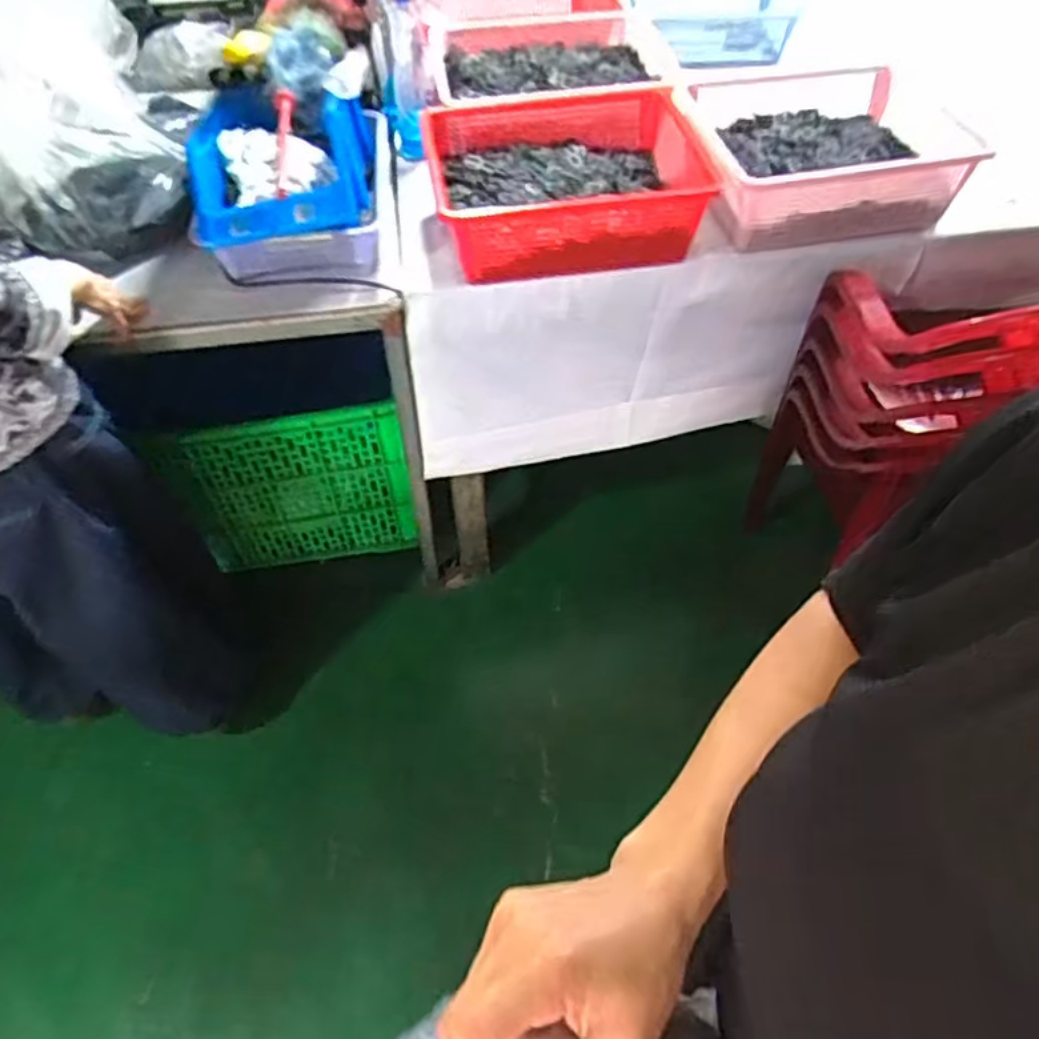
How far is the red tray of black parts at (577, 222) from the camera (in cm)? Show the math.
Opposite edges: (434, 202), (716, 173)
Real span ~ 40.0 cm
Span in the image = sqrt((716 - 434)**2 + (202 - 173)**2) = 283 px
Focal length ~ 780 px
Depth = focal length * real span / span in the image = 780 * 40.0 / 283 = 110.2 cm
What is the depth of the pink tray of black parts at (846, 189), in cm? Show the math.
Opposite edges: (719, 178), (989, 146)
Real span ~ 39.5 cm
Span in the image = sqrt((989 - 719)**2 + (178 - 146)**2) = 272 px
Depth = focal length * real span / span in the image = 780 * 39.5 / 272 = 113.3 cm
